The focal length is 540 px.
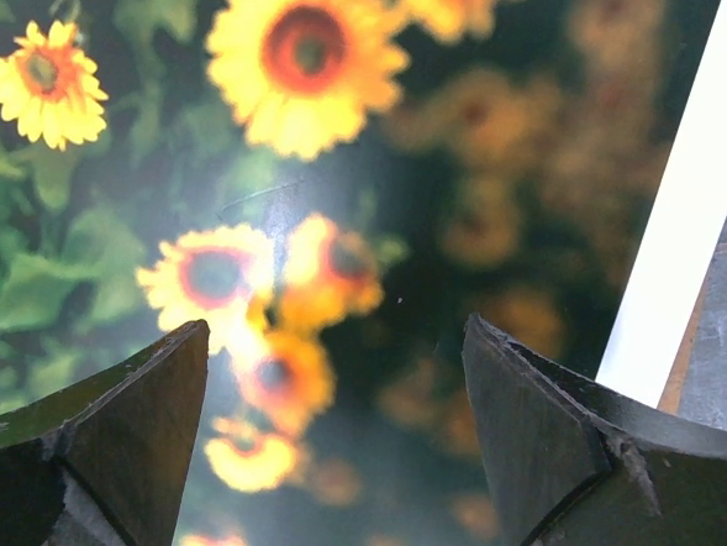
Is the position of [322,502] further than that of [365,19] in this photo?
Yes

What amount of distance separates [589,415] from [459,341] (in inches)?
2.90

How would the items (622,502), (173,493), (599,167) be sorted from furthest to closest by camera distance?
1. (599,167)
2. (173,493)
3. (622,502)

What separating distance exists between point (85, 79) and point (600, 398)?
0.563 feet

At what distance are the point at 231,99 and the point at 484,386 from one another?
0.11 metres

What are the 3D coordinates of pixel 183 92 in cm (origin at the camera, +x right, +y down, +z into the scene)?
(-5.6, -5.6, 16.1)

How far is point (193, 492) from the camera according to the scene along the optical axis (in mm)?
180

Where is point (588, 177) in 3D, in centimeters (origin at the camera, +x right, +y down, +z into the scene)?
(5.9, -2.5, 14.4)

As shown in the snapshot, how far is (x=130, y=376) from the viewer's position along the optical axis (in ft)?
0.32

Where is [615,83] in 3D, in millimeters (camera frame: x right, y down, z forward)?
(65, -49, 139)

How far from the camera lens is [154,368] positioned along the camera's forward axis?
10.3cm

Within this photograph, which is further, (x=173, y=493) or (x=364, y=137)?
(x=364, y=137)

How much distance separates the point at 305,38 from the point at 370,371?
9.9 centimetres

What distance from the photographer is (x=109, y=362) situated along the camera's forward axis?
179 mm

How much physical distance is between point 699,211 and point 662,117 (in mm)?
26

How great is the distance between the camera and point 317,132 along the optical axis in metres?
0.15

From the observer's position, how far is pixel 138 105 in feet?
0.54

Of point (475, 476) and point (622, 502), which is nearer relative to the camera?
point (622, 502)

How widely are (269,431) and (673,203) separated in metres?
0.13

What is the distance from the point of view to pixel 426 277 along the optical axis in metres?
0.15

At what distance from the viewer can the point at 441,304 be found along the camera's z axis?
155 mm

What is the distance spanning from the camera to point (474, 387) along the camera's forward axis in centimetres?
13.8

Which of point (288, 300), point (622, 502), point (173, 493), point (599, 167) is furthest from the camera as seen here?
point (288, 300)
